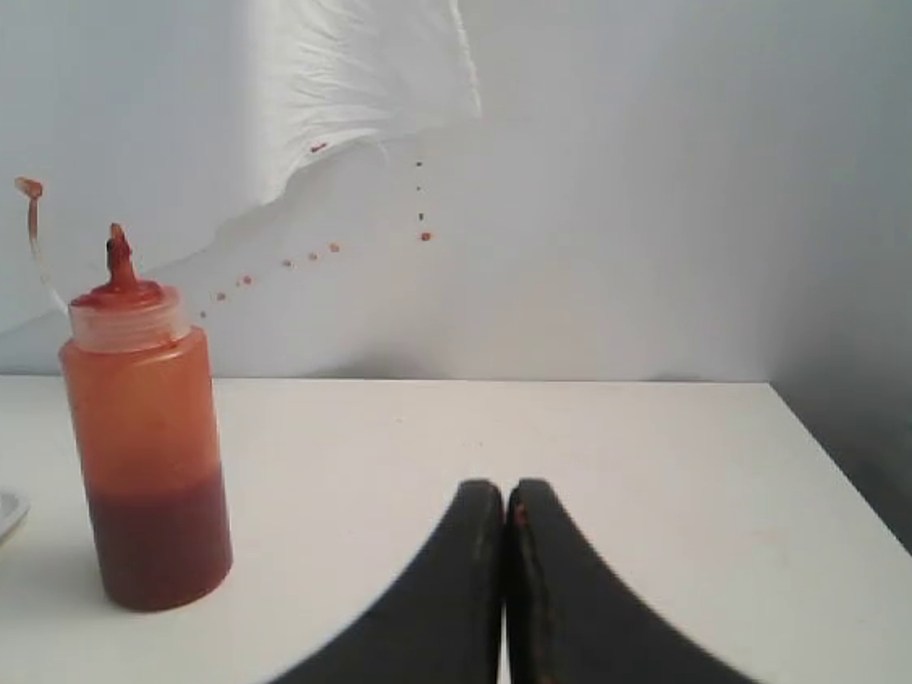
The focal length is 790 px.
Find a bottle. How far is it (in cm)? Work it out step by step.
Location: (146, 453)
Edges: (111, 227), (180, 606)
Size in the image = sqrt((180 - 111)^2 + (606 - 227)^2) = 385 px
True size: about 20.8 cm
Depth = focal length * true size / size in the image = 790 * 20.8 / 385 = 42.7 cm
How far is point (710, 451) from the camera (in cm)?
63.7
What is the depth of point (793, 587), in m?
0.47
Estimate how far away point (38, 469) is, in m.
0.59
